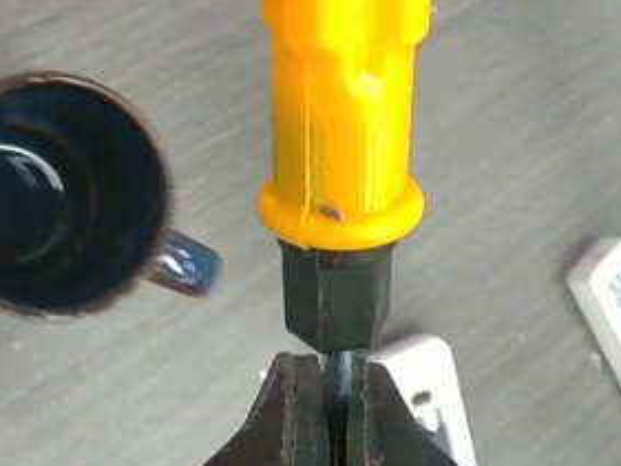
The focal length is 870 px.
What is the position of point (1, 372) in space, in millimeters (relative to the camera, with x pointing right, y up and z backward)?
(-103, -47, -293)

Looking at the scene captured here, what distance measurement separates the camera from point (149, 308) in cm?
31.8

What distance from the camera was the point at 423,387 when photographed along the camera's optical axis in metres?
0.356

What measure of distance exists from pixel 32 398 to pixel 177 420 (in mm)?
54

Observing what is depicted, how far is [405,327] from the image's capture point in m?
0.374

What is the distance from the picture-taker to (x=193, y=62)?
32.6 centimetres

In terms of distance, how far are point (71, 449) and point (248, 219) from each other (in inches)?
4.16

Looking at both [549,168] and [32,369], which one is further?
[549,168]

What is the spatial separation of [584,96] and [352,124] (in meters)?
0.364

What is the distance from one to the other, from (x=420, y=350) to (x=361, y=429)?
257 mm

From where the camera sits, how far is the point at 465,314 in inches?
15.33

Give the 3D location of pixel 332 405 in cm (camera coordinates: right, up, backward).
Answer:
(0.3, -2.3, -11.4)

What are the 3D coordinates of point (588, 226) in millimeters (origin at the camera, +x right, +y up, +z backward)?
(139, 3, -427)

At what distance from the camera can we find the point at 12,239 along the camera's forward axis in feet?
0.929

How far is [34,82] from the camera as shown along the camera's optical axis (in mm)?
221

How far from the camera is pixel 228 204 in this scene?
0.333 meters

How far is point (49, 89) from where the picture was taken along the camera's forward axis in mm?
228

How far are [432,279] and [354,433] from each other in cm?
27.9

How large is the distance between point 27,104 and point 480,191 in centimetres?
22.1
